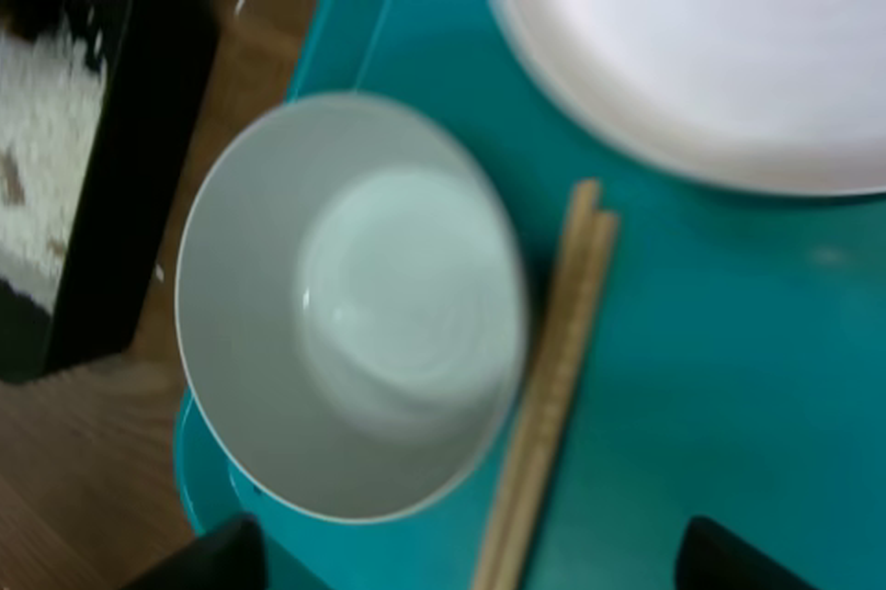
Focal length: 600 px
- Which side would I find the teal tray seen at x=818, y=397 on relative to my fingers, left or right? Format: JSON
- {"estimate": "right"}
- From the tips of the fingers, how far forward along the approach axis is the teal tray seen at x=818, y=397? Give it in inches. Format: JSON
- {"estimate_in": 2.6}
